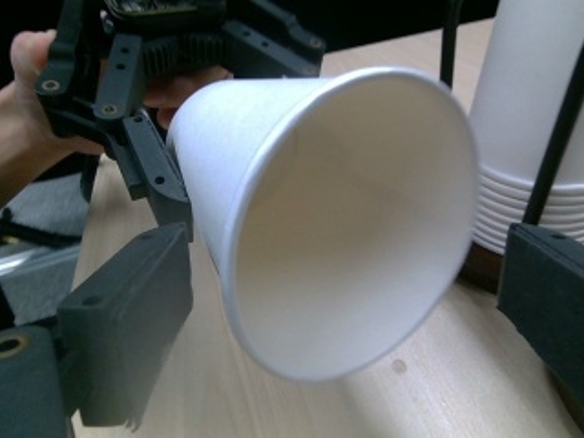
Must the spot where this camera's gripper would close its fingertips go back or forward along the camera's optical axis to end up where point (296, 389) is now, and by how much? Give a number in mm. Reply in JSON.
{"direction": "forward", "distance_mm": 53}

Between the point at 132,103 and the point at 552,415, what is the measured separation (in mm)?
189

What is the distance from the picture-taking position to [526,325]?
8.6 cm

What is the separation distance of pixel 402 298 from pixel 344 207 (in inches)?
1.44

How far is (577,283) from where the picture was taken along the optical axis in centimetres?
7.1

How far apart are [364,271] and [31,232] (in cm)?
123.6

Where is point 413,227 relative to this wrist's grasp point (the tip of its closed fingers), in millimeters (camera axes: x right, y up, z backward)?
(22, 4, -4)

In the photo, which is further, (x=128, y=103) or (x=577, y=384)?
(x=128, y=103)

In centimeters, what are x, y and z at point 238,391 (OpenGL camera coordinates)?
(-2.3, -7.3, -16.8)

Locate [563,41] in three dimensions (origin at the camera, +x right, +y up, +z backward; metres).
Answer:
(0.093, 0.061, -0.131)

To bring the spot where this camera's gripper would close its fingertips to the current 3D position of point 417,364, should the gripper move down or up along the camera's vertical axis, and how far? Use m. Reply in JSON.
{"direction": "down", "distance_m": 0.055}

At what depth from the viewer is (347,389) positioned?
0.162m

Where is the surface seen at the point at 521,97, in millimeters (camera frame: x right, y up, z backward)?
(89, 47, -149)

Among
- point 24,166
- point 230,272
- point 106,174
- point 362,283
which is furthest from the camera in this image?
point 106,174

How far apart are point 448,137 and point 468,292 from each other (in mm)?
119

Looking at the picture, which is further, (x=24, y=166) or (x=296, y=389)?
(x=24, y=166)

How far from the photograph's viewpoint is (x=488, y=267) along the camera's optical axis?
7.25 inches

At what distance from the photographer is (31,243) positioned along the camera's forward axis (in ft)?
3.723

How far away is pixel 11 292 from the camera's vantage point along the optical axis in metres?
1.059

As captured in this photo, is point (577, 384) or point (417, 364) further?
point (417, 364)

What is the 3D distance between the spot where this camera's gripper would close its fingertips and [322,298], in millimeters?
19

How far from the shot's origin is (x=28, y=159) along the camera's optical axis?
0.777ft

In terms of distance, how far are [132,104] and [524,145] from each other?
0.492 ft

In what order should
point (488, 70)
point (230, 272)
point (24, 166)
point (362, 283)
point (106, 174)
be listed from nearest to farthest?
1. point (230, 272)
2. point (362, 283)
3. point (488, 70)
4. point (24, 166)
5. point (106, 174)

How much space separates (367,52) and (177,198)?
16.71 inches

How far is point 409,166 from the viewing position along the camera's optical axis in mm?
109

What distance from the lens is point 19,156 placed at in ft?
0.767
